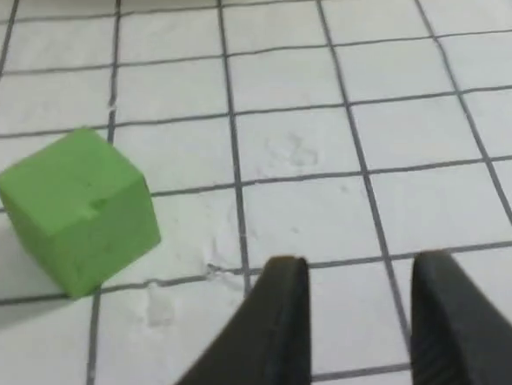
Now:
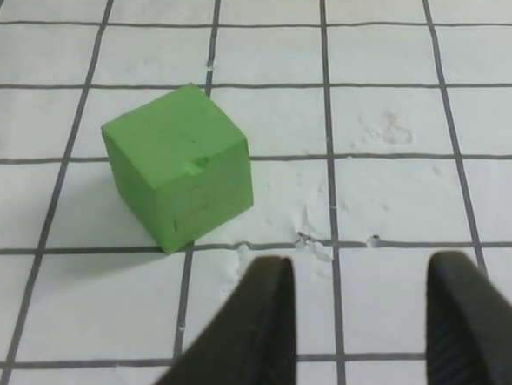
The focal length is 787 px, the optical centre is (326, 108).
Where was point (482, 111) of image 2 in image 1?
[386, 125]
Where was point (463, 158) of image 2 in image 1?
[370, 174]
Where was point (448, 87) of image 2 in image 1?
[352, 105]
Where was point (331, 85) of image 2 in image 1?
[236, 114]
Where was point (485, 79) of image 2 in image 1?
[387, 94]
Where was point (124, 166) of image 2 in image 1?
[19, 216]
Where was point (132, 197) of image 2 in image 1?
[33, 247]
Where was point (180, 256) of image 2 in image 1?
[87, 300]
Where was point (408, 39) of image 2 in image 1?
[309, 62]
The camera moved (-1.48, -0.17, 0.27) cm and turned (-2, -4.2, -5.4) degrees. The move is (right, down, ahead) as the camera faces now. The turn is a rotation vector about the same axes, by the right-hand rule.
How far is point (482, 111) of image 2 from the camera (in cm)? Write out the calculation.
Match in image 1: (386, 125)
Lens distortion: small
Without the rotation = (386, 125) rotated by (2, 4.2, 5.4) degrees = (444, 106)
Shift in x = 444 - 482 = -38 px
Pixels from centre = 444 - 326 = 118 px
Depth = (focal length × move right - pixels from centre × move ahead) / shift = (787 × (-1.48) - 118 × 0.27) / (-38) = (-1164.76 - 31.86) / (-38) = -1196.62 / (-38) = 31.5 cm
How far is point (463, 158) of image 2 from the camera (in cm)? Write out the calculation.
Match in image 1: (370, 174)
Lens distortion: small
Without the rotation = (370, 174) rotated by (2, 4.2, 5.4) degrees = (423, 153)
Shift in x = 423 - 463 = -40 px
Pixels from centre = 423 - 326 = 97 px
Depth = (focal length × move right - pixels from centre × move ahead) / shift = (787 × (-1.48) - 97 × 0.27) / (-40) = (-1164.76 - 26.19) / (-40) = -1190.95 / (-40) = 29.8 cm
